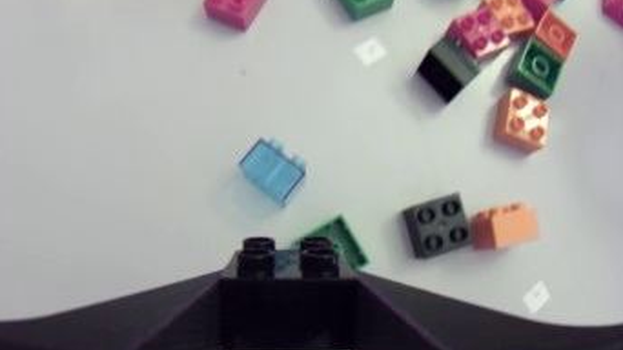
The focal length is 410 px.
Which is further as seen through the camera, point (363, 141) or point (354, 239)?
point (363, 141)

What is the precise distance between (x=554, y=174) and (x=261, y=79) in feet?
0.695

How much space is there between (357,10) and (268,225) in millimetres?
150

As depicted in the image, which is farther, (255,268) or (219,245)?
(219,245)

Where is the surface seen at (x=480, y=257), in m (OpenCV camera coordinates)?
(0.106, 0.052, 0.242)

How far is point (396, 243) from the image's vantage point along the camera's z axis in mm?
242

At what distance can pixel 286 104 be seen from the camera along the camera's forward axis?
25.7cm

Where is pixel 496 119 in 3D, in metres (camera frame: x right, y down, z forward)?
(0.125, -0.037, 0.258)

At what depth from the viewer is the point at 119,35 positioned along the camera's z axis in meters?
0.264

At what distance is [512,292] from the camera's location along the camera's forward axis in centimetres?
23.8

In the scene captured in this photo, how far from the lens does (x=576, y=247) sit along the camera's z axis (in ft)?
0.802

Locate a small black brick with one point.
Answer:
(290, 259)

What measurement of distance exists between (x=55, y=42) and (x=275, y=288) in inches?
11.11

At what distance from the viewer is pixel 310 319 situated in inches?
3.82

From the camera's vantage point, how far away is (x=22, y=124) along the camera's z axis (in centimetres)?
24.9

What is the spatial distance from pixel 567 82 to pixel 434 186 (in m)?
0.144

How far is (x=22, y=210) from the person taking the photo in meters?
0.237

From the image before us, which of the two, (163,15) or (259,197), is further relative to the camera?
(163,15)
